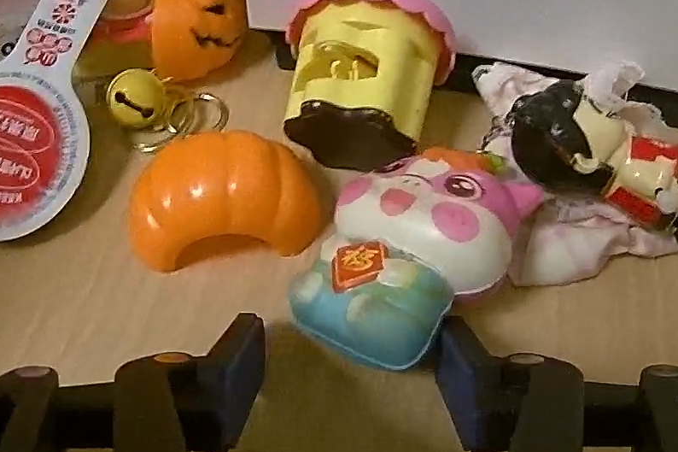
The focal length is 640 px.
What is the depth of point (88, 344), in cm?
17.6
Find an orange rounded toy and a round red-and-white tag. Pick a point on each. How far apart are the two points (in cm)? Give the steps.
Orange rounded toy: at (222, 183), depth ≈ 17.9 cm
Round red-and-white tag: at (4, 144), depth ≈ 19.2 cm
Difference across the image ≈ 8.2 cm
Depth difference = 19.2 − 17.9 = 1.3 cm
Total distance = √(difference across the image² + depth difference²) = √(8.2² + 1.3²) = 8.3 cm
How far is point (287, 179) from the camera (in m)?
0.185
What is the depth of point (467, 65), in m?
0.219
